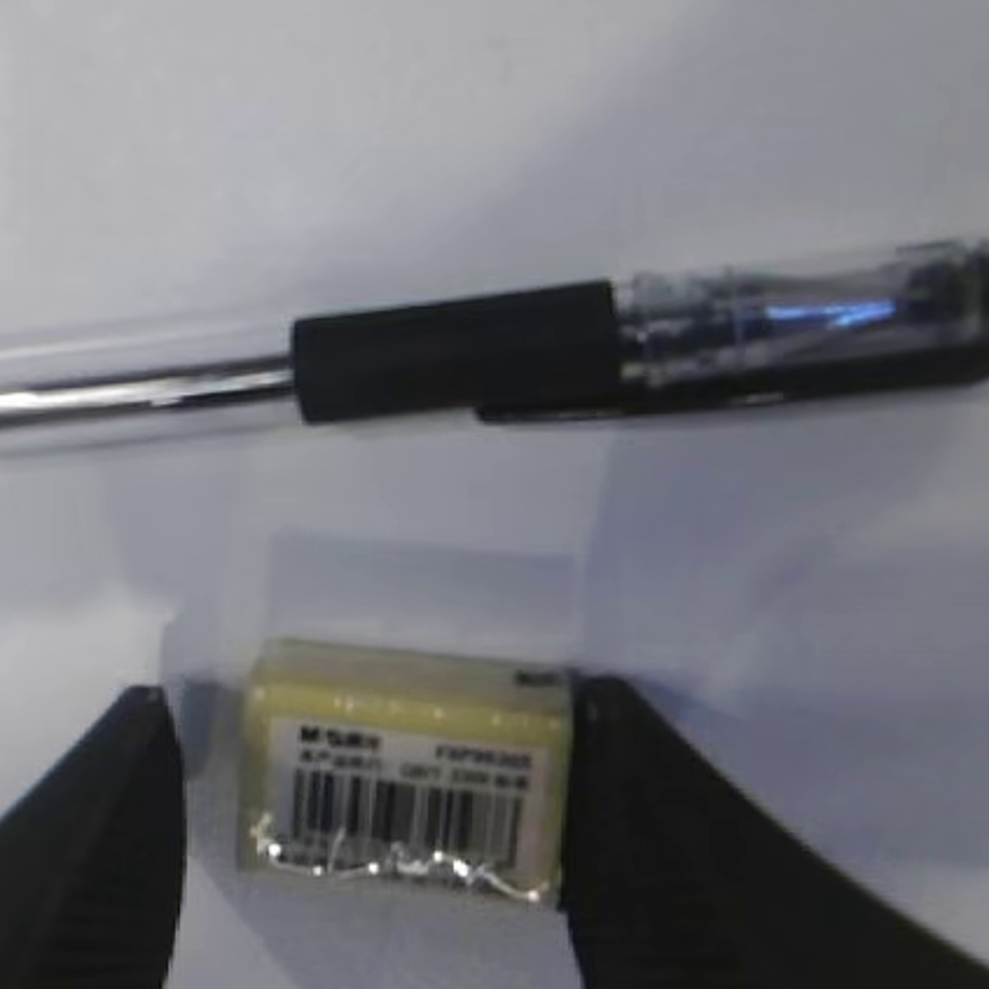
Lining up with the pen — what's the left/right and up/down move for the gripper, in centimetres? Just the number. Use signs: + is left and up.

-0.7, +4.1

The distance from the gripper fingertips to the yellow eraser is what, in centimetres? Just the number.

1.5

